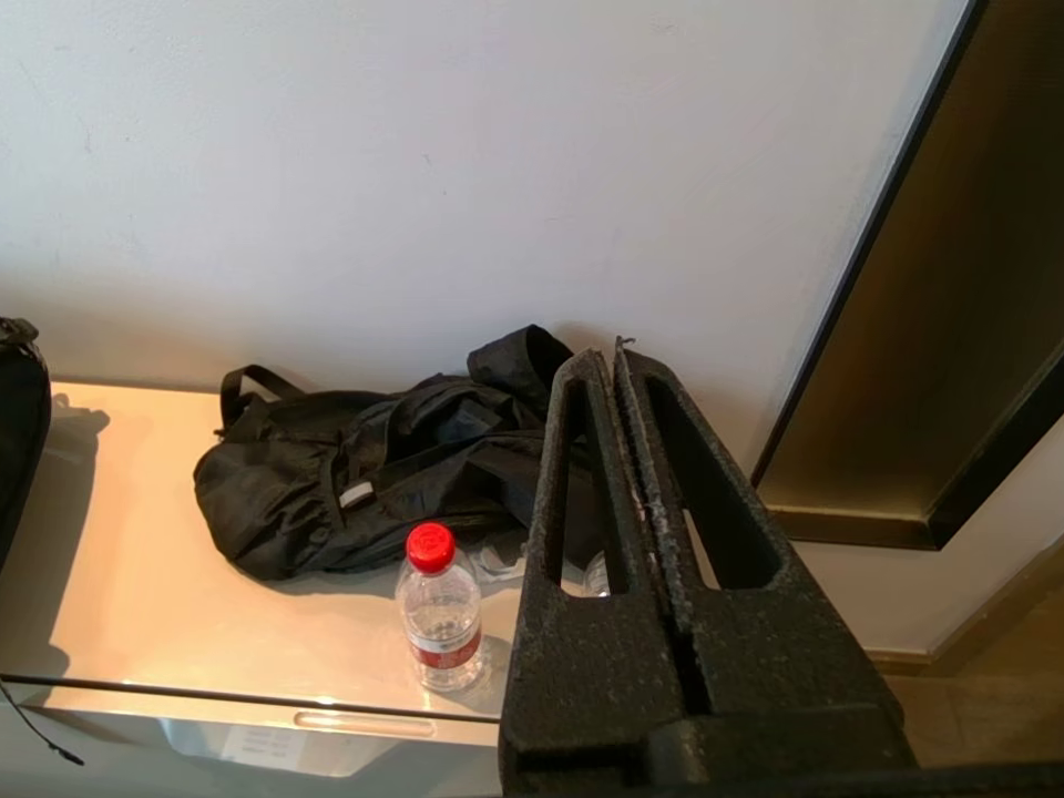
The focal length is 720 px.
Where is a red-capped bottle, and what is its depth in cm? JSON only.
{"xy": [437, 591], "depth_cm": 52.1}
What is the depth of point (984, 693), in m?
1.386
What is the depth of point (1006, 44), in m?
0.507
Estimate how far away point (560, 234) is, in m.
0.667
